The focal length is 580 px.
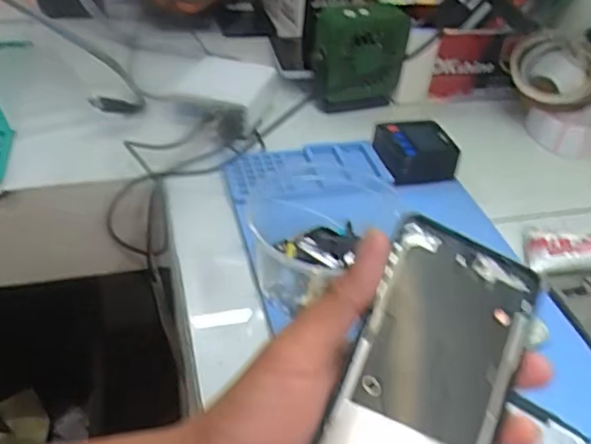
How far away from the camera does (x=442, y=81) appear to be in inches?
26.14

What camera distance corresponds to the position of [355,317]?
0.238 metres

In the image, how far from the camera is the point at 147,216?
543 mm

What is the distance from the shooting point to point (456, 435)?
0.243m

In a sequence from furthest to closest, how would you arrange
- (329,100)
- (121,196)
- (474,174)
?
(474,174), (329,100), (121,196)

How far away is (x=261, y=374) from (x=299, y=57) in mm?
659

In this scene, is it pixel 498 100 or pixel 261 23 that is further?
pixel 261 23

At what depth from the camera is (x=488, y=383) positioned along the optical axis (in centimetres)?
25.0

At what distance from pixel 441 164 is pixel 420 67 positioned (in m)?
0.160

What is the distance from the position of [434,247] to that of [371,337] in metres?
0.050

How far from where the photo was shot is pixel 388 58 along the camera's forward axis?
0.634 m

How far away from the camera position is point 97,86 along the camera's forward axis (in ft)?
2.120

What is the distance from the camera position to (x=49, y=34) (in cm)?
62.8

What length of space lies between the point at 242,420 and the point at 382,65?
0.500 m

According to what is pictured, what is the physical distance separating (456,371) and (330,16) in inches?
17.19

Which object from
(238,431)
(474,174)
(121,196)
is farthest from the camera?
(474,174)

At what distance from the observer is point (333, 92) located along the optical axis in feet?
2.117

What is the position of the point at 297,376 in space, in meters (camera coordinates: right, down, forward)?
(0.001, 0.060, 0.226)

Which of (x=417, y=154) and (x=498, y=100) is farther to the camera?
(x=498, y=100)

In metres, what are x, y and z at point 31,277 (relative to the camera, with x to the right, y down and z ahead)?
(-0.258, 0.054, 0.573)

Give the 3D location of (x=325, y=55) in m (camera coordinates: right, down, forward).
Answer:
(0.032, -0.178, 0.618)

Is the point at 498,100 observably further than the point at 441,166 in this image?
Yes

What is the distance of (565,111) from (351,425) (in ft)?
1.616
